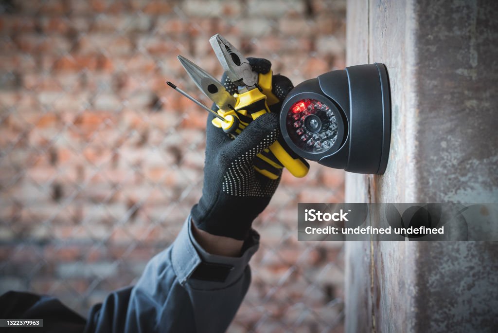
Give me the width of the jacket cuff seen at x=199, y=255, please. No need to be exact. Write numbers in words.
Three inches.

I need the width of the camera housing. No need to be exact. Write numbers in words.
Four inches.

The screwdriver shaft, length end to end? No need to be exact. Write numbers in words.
Three inches.

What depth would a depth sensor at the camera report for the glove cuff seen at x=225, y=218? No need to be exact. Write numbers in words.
Twenty-three inches.

